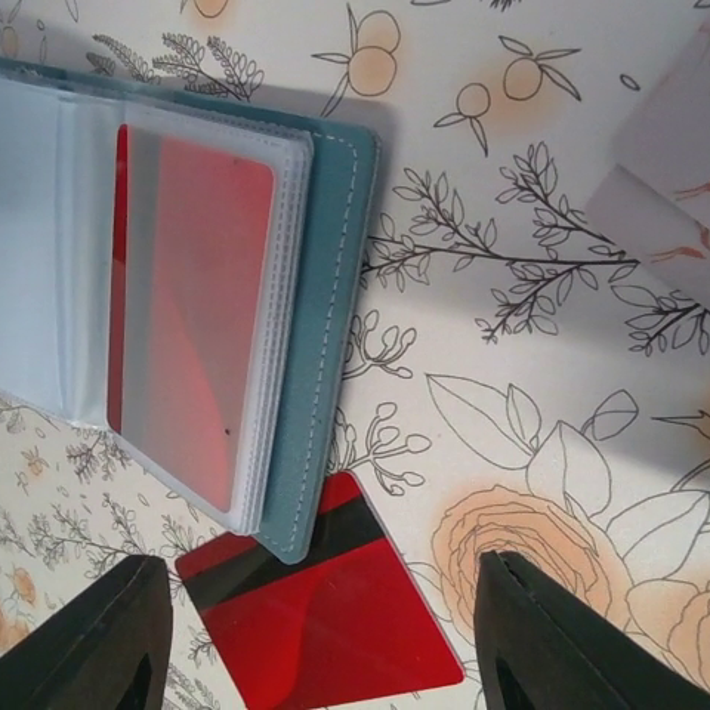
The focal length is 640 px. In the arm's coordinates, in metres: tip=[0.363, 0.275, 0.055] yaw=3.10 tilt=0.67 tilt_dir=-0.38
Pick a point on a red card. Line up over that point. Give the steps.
Red card: at (321, 624)
Where the gripper would land: (465, 484)
Gap right in the picture ≈ -0.039 m
Gap up in the picture ≈ -0.051 m
Picture right, in the arm's axes = (cos(yaw), sin(yaw)) = (cos(3.10), sin(3.10)) = (-0.999, 0.042)
Picture up, in the arm's axes = (-sin(yaw), cos(yaw)) = (-0.042, -0.999)
Move = gap right × picture right + gap up × picture up = -0.039 × (-0.999, 0.042) + (-0.051) × (-0.042, -0.999) = (0.041, 0.049) m
Goal = tip + move = (0.363, 0.275) + (0.041, 0.049) = (0.404, 0.324) m
Length of the move = √(0.041² + 0.049²) = 0.064 m
Already lined up (within 0.02 m)? 0.064 ≥ 0.02, so no
